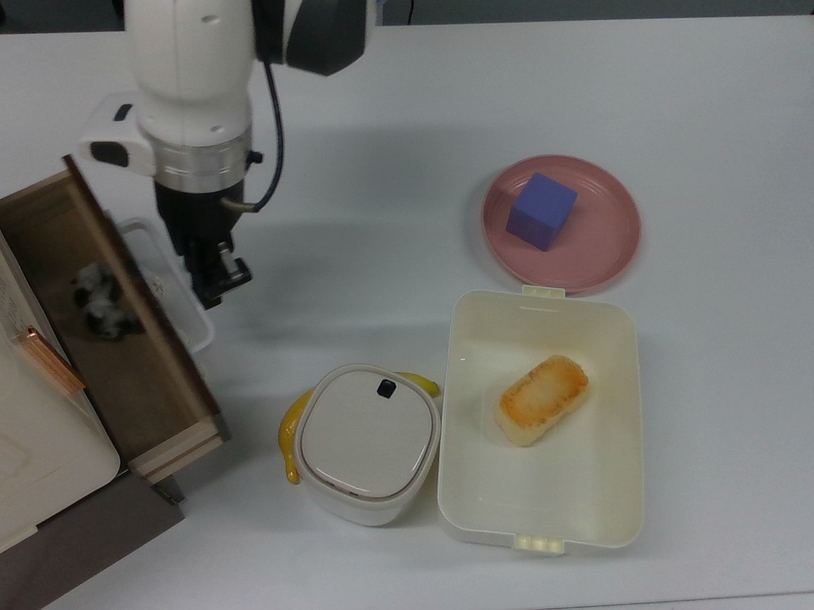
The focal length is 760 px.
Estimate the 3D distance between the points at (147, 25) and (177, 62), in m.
0.028
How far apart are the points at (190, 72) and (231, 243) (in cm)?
18.7
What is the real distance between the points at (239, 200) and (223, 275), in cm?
6.9
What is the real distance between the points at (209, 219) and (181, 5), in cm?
19.5
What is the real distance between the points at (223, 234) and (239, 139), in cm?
10.3
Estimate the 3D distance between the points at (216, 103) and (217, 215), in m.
0.118
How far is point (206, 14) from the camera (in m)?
0.479
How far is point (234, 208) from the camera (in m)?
0.638
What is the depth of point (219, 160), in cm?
57.3
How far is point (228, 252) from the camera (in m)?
0.663
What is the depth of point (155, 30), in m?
0.484
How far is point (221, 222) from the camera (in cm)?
63.6
